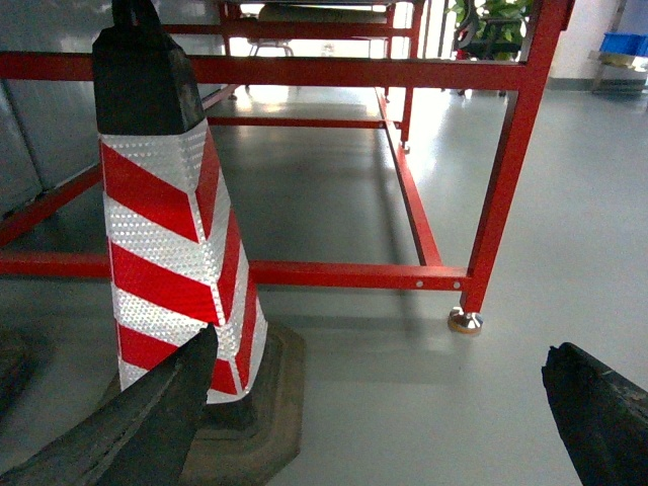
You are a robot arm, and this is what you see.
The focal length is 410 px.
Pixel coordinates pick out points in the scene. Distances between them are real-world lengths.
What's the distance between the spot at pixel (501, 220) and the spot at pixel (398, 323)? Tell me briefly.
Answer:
Roughly 33.3 centimeters.
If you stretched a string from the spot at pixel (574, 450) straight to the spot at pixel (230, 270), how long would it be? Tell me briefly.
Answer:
It's about 54.9 centimeters.
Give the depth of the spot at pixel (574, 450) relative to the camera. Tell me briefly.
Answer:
9.3 centimeters, roughly.
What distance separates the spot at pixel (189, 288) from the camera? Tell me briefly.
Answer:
Depth: 54.6 centimeters.
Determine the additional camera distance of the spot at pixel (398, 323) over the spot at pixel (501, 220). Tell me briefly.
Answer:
Approximately 16.9 centimeters.
